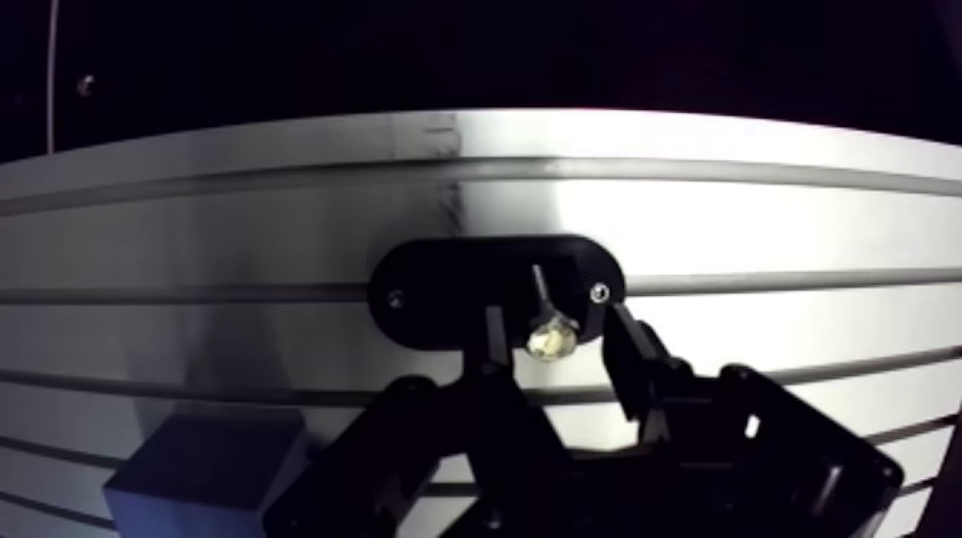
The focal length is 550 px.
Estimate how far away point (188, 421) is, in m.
0.24
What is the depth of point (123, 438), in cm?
25.1
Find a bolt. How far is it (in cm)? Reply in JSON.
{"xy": [599, 285], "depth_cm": 21.5}
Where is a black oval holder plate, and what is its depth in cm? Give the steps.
Location: (443, 276)
Edges: (368, 296), (624, 289)
Size in pixels = sqrt((624 - 368)^2 + (296 - 289)^2) = 256 px
Actual size ≈ 10.3 cm
Distance = focal length * actual size / size in pixels = 550 * 10.3 / 256 = 22.1 cm
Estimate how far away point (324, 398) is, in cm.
24.6
